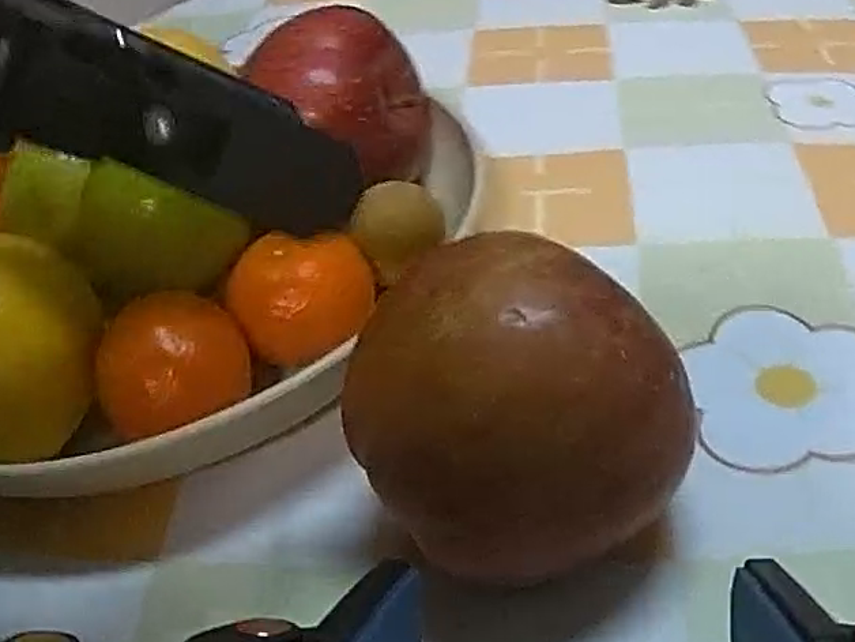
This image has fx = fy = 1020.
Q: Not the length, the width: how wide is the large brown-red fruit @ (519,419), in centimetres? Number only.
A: 5.5
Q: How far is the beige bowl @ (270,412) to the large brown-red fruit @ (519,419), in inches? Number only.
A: 2.7
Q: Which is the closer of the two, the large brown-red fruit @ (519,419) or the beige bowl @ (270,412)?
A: large brown-red fruit
